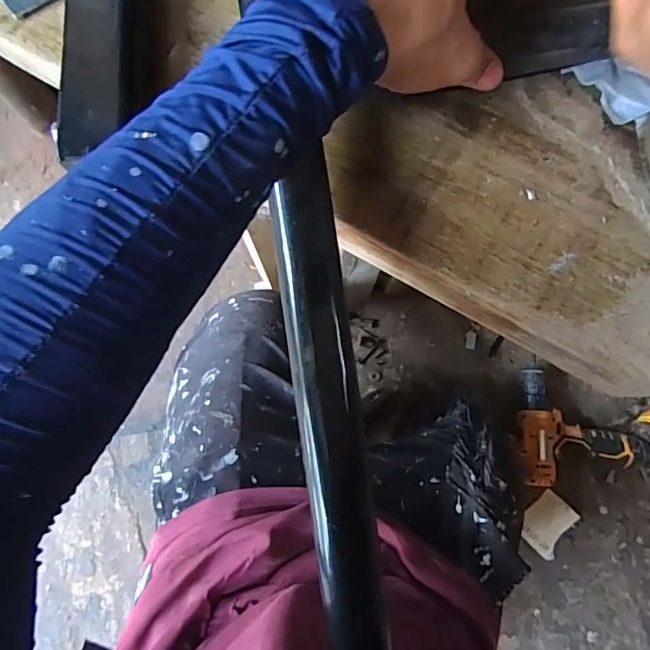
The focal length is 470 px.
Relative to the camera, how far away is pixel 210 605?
431 mm

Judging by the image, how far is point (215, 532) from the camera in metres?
0.450

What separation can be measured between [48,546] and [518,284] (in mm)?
806

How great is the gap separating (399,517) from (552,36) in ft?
1.502

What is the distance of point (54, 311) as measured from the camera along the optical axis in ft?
0.493

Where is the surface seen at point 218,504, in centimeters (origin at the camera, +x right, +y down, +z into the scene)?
(-10.2, 17.0, 46.0)

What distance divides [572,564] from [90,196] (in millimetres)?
865

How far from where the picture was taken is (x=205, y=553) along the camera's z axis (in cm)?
44.4

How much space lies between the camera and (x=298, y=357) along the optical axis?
290mm

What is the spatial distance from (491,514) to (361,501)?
12.64 inches

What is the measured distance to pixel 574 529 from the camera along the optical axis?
762mm

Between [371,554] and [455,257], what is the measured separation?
0.199m

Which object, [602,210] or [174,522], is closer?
[602,210]

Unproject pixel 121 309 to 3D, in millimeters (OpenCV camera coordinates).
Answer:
(-69, -6, 161)

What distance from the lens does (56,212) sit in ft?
0.517

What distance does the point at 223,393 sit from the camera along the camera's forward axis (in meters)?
0.506

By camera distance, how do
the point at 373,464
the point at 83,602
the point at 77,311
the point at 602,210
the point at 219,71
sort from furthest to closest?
1. the point at 83,602
2. the point at 373,464
3. the point at 602,210
4. the point at 219,71
5. the point at 77,311

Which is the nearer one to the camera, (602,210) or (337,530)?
(337,530)

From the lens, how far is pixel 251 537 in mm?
445

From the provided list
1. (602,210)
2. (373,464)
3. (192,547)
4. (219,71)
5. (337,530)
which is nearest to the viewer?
(219,71)

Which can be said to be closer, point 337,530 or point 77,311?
point 77,311

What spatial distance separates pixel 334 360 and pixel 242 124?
160 millimetres

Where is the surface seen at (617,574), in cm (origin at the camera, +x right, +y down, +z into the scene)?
(45.6, 38.7, 75.2)
